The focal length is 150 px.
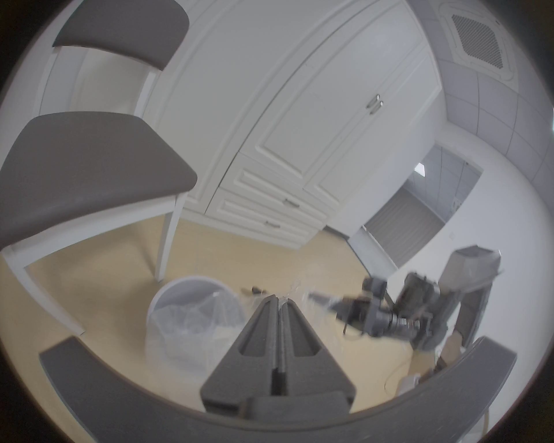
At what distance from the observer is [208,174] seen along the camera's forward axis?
23.61 inches

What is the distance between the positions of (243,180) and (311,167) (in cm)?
35.2

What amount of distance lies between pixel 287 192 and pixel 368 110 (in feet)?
2.023

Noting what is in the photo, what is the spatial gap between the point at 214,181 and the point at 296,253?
0.827 meters

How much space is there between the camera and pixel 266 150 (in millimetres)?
606

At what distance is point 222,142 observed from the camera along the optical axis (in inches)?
20.83

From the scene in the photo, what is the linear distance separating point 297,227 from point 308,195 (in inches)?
10.49

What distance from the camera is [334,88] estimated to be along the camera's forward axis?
0.476m

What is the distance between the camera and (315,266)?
1224mm

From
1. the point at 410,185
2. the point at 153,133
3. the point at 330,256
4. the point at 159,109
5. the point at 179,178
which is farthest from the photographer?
the point at 410,185

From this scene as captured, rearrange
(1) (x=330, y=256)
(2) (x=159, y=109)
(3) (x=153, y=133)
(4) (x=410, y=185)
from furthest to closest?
(4) (x=410, y=185) → (1) (x=330, y=256) → (2) (x=159, y=109) → (3) (x=153, y=133)

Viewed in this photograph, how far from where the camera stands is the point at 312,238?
1.630 meters

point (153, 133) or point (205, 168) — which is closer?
point (153, 133)

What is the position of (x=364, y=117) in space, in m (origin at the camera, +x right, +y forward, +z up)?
(0.444, 0.596, 0.532)

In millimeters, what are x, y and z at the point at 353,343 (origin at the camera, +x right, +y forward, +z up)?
(512, 757, -806)

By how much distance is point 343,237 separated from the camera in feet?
8.255

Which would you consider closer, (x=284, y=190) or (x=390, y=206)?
(x=284, y=190)

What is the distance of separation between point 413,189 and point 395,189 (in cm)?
465.7

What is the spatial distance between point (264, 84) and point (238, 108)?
5.09 inches

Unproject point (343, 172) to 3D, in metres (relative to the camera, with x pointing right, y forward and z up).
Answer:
(0.392, 0.813, 0.294)

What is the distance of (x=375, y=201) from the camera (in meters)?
2.094

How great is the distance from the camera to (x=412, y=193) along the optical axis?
4.842 m

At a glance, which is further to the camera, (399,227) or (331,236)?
(399,227)
